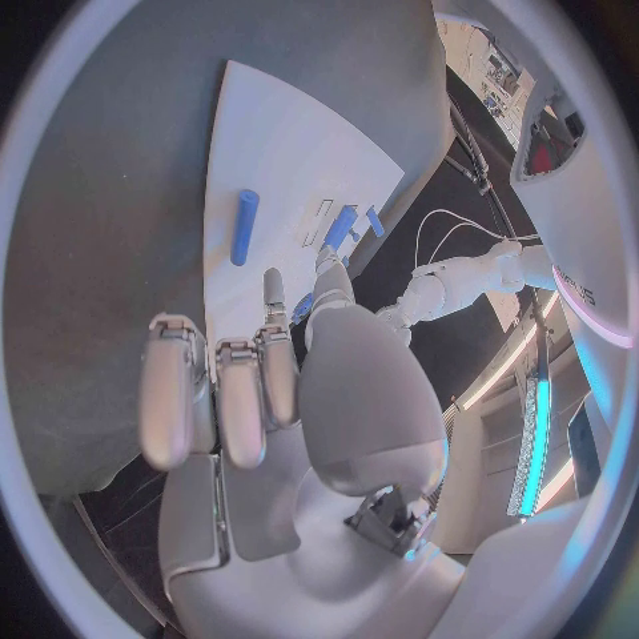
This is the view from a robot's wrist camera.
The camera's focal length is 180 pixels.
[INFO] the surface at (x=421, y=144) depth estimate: 0.250 metres
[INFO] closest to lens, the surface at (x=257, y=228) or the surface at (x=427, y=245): the surface at (x=257, y=228)
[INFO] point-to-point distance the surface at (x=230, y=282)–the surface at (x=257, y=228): 0.053 metres
